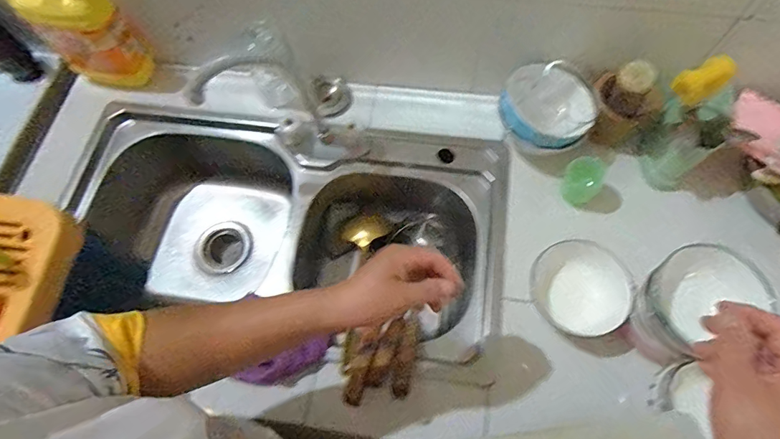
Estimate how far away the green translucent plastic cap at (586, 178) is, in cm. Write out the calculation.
Edge pixels: (582, 156), (582, 205)
True size ≈ 7.7 cm
Size in the image = 205 - 156 = 49 px
Focal length ≈ 440 px
Distance from the camera = focal length × true size / size in the image = 440 × 7.7 / 49 = 69.1 cm
